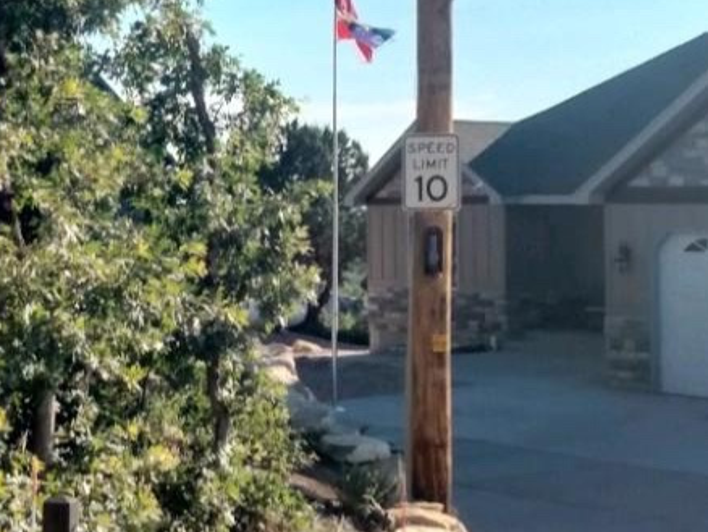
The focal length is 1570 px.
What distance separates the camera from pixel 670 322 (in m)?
19.8

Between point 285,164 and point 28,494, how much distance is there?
21.5m

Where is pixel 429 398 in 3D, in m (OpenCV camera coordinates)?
(0.53, 0.93, 11.04)

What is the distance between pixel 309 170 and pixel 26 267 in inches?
851

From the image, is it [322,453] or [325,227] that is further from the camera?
[325,227]

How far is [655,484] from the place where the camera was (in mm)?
13927

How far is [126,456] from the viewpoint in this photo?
27.4 feet

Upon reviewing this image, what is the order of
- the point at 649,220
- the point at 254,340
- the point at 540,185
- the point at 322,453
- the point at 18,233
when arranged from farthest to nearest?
the point at 540,185
the point at 649,220
the point at 322,453
the point at 254,340
the point at 18,233

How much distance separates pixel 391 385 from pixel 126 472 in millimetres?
13817

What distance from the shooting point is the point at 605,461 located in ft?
49.7

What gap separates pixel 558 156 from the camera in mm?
27179

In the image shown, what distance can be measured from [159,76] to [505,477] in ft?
19.6

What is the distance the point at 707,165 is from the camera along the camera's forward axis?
1927cm

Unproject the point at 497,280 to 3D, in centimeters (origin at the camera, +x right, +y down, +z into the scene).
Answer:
(244, 25, 2686)

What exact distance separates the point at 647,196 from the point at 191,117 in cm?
1113

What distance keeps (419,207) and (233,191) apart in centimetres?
150

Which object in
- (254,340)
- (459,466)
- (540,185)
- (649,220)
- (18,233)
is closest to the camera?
(18,233)

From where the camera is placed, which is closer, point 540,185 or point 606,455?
point 606,455

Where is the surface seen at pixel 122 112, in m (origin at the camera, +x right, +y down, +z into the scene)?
(-1.32, -0.87, 8.90)

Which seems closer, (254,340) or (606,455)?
(254,340)

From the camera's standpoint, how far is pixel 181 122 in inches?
393

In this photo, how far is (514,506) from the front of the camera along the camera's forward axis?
13.0m

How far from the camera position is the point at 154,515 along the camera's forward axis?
8.03 metres
